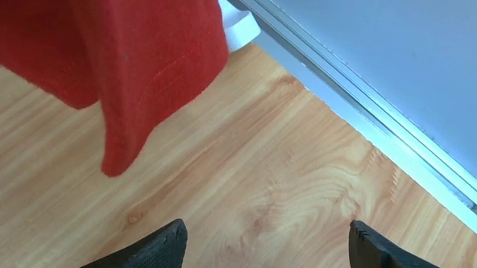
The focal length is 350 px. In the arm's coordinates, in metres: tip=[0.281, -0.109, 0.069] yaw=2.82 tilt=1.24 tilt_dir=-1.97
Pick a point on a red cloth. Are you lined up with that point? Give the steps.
Red cloth: at (130, 50)
Where the gripper would land if it went straight down: (250, 254)
Error right in the image ≈ -0.045 m
Error up in the image ≈ 0.022 m
Image right, in the arm's axes = (cos(yaw), sin(yaw)) = (cos(2.82), sin(2.82)) = (-0.949, 0.316)
Image up, in the arm's axes = (-sin(yaw), cos(yaw)) = (-0.316, -0.949)
Move = error right × image right + error up × image up = -0.045 × (-0.949, 0.316) + 0.022 × (-0.316, -0.949) = (0.036, -0.035) m
New position = tip + move = (0.281, -0.109) + (0.036, -0.035) = (0.317, -0.144) m
Distance to move = √(0.036² + (-0.035)²) = 0.050 m
Lined up (within 0.02 m)? 0.050 ≥ 0.02, so no
